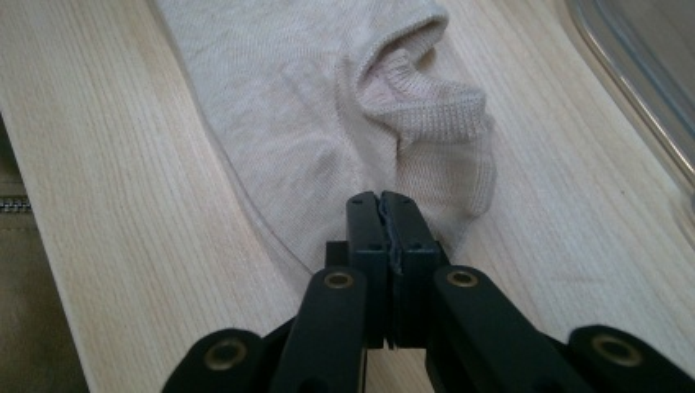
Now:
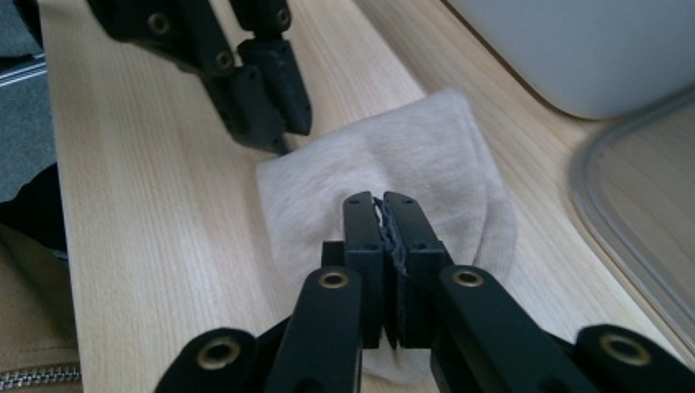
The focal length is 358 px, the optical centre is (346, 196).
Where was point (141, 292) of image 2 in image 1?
[79, 123]
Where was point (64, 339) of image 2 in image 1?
[11, 176]
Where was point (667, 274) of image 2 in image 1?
[666, 77]
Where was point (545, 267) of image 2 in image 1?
[523, 78]
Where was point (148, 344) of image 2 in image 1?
[92, 174]
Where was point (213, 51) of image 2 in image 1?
moved
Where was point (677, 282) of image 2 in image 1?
[675, 86]
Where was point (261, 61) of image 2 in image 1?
moved
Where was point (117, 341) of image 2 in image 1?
[60, 172]
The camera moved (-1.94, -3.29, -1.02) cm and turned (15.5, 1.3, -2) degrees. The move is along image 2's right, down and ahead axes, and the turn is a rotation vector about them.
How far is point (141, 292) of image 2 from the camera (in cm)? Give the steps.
Match in image 1: (79, 123)
Lens distortion: small
Without the rotation = (79, 123) rotated by (-15.5, -1.3, 2) degrees = (73, 211)
Parallax in y = 211 - 292 = -81 px
Pixels from centre = 211 - 196 = 15 px
Depth = (focal length * move down - pixels from centre * move ahead) / parallax = (358 * (-3.29) - 15 * (-1.02)) / (-81) = (-1177.82 - (-15.3)) / (-81) = -1162.52 / (-81) = 14.4 cm
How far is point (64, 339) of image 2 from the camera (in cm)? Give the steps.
Match in image 1: (11, 176)
Lens distortion: small
Without the rotation = (11, 176) rotated by (-15.5, -1.3, 2) degrees = (-11, 262)
Parallax in y = 262 - 339 = -77 px
Pixels from centre = 262 - 196 = 66 px
Depth = (focal length * move down - pixels from centre * move ahead) / parallax = (358 * (-3.29) - 66 * (-1.02)) / (-77) = (-1177.82 - (-67.32)) / (-77) = -1110.5 / (-77) = 14.4 cm
